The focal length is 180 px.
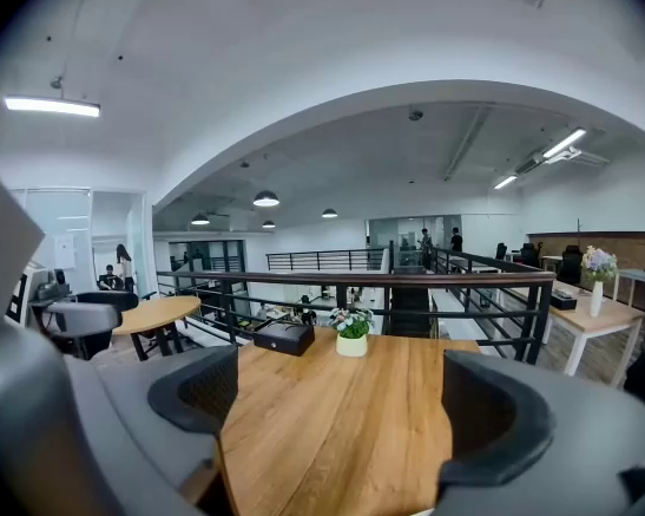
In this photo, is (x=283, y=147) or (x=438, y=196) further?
(x=438, y=196)

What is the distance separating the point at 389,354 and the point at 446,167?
617.1 cm

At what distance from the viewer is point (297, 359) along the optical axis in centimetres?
64.7

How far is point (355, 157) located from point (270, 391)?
5155 mm

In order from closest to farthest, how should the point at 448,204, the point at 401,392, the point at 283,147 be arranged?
the point at 401,392 < the point at 283,147 < the point at 448,204

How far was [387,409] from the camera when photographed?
36.8 cm

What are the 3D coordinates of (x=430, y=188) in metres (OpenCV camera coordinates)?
(3.801, -2.519, 5.466)

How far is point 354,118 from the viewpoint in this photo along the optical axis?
2.909 meters

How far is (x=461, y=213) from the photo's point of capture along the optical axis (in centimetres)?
505.7

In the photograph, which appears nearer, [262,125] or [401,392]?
[401,392]

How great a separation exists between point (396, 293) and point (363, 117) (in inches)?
195.17

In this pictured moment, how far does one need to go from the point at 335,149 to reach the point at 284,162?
1446mm

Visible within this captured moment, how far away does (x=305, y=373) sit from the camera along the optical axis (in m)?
0.560

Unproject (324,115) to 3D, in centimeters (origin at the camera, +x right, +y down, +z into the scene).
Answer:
(0.0, -105.7, 113.0)

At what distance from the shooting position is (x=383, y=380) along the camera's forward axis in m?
0.480

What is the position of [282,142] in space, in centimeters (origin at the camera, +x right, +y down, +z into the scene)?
(-93.0, -259.6, 362.6)

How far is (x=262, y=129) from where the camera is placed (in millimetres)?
1253

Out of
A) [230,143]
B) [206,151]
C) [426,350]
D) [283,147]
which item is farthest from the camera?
[283,147]

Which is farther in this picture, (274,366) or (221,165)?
(221,165)

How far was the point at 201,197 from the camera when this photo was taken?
18.388ft

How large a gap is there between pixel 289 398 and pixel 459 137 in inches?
202.39

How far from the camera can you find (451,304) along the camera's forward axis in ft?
8.691

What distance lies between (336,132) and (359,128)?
483mm
